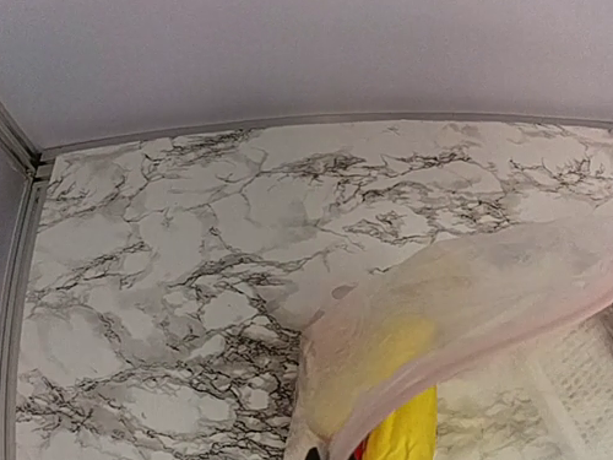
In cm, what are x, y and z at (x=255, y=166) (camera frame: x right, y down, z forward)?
(-6.3, -7.9, 50.8)

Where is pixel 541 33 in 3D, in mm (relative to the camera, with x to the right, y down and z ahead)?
(296, -255, 431)

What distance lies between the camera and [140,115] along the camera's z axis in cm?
52.9

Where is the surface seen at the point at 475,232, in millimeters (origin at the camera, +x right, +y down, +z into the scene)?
(199, 2, 462)

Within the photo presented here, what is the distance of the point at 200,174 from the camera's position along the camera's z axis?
504 mm

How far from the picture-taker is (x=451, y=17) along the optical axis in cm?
42.0

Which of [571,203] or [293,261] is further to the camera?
[571,203]

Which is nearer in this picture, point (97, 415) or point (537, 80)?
point (97, 415)

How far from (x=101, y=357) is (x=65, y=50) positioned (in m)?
0.360

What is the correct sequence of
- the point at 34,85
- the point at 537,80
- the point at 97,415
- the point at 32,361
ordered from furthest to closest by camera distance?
the point at 537,80 → the point at 34,85 → the point at 32,361 → the point at 97,415

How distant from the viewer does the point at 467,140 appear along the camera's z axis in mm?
527

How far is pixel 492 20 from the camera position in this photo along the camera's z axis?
1.376ft

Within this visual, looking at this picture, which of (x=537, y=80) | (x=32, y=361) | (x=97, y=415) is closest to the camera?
(x=97, y=415)

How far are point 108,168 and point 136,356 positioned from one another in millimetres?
258

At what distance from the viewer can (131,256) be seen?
45.4cm

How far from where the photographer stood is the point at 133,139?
1.757ft

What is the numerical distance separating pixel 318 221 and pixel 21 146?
0.463 m

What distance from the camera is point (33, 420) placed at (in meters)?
0.365

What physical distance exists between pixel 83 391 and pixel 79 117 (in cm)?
36.4

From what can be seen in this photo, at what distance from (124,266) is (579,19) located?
0.639 m

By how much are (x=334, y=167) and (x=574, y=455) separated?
1.454 ft

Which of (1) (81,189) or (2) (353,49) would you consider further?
(1) (81,189)

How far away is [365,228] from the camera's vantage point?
466mm
